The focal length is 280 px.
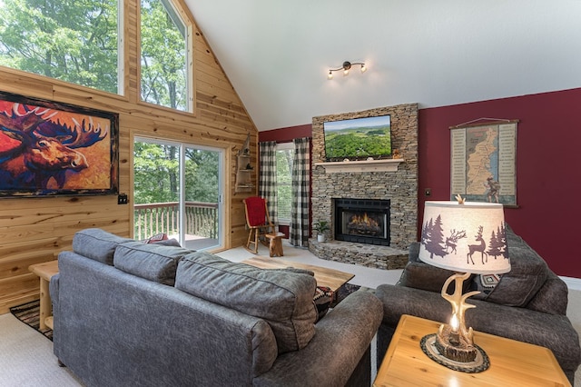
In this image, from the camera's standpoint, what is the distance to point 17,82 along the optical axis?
2871mm

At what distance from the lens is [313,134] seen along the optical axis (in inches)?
213

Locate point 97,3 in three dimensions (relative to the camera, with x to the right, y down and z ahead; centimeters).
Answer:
(-255, -251, 368)

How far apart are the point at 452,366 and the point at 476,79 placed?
4042 millimetres

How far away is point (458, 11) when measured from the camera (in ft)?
10.6

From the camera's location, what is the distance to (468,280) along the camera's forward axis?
5.62 feet

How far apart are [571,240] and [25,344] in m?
5.96

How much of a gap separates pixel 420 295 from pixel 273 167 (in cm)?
456

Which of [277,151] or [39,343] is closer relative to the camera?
[39,343]

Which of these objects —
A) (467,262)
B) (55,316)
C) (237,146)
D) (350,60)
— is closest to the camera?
(467,262)

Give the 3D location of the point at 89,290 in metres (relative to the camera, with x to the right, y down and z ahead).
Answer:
(-1.13, 0.54, 1.57)

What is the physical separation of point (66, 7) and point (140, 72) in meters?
0.99

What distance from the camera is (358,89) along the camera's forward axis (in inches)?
181

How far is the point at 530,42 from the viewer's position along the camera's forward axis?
3271mm

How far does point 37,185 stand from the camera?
2994 mm

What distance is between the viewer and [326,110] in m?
5.17

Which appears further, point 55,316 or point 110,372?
point 55,316

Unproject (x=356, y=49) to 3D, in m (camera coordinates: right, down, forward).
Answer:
(0.95, -2.09, 4.04)

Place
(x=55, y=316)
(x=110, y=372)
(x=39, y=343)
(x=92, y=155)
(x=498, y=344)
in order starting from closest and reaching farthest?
1. (x=498, y=344)
2. (x=110, y=372)
3. (x=55, y=316)
4. (x=39, y=343)
5. (x=92, y=155)

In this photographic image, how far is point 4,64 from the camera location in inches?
113

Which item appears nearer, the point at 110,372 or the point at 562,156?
the point at 110,372

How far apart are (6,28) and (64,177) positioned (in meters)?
1.65

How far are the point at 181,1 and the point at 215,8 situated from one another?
2.13 ft
